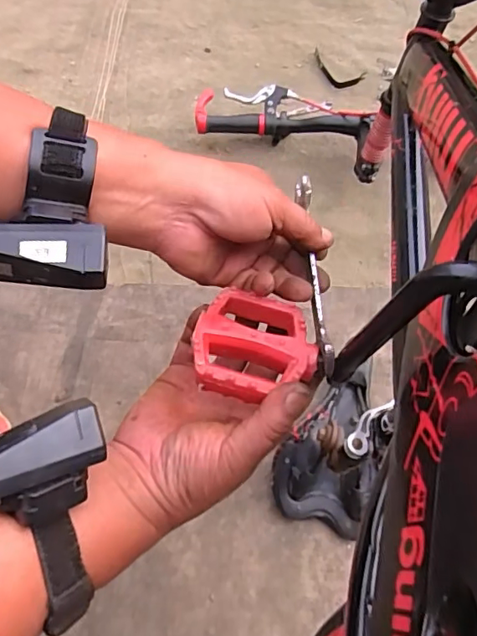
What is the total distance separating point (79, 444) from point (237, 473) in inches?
3.55

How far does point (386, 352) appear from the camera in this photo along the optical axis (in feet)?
2.369

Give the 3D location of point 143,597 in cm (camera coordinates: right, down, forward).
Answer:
(-10.5, 29.9, 61.7)

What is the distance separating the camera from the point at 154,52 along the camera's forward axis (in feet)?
3.052

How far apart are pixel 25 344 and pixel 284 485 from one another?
15.19 inches

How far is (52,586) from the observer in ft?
0.907

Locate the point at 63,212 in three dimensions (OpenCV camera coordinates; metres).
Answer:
(-0.100, -0.061, 0.290)

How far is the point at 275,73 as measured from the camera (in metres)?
0.918

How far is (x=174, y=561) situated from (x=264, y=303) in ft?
1.318

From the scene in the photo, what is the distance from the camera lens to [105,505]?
1.008 feet

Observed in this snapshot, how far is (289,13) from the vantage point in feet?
3.200

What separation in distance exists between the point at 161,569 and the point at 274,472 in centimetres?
16.4

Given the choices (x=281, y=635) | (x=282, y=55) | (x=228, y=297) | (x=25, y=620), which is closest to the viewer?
(x=25, y=620)

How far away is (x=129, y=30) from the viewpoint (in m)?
0.944

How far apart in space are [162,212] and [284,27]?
842 millimetres

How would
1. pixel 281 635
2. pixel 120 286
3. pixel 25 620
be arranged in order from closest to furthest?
pixel 25 620 < pixel 281 635 < pixel 120 286

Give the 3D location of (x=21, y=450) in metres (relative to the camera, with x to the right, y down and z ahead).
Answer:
(-0.108, 0.064, 0.269)

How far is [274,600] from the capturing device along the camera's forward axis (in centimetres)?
62.6

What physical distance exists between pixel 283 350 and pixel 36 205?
0.567 ft

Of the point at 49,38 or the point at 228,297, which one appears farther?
the point at 49,38

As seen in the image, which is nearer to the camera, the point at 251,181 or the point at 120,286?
the point at 251,181

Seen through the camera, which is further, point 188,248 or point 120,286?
point 120,286

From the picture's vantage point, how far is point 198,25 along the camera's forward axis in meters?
0.952
